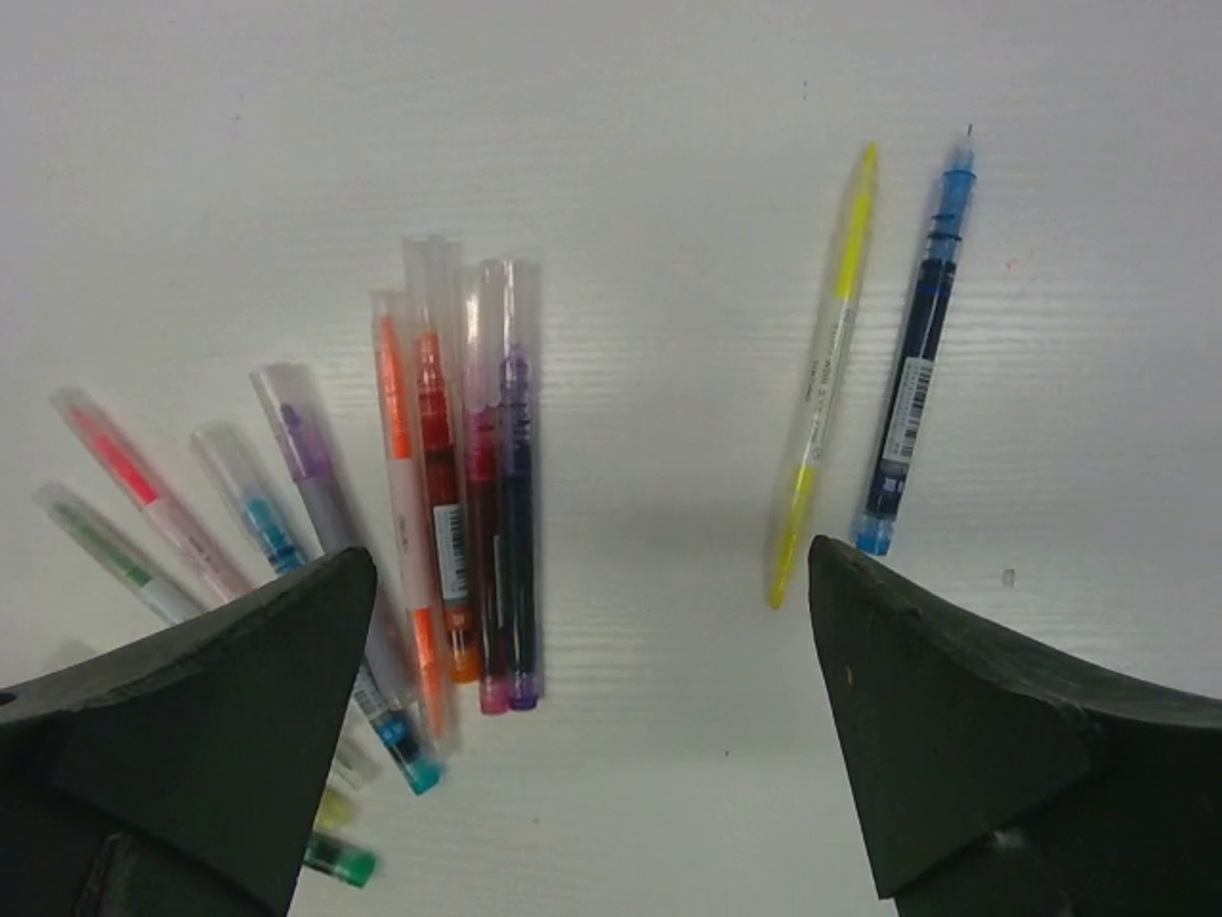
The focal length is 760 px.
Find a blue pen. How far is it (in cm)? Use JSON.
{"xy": [930, 295], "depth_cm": 21.2}
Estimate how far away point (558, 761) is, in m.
0.245
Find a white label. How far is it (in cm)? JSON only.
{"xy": [919, 371], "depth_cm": 21.3}
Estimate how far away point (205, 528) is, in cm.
25.6
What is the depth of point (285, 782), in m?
0.111
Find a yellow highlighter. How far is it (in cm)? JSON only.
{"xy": [837, 310], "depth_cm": 21.7}
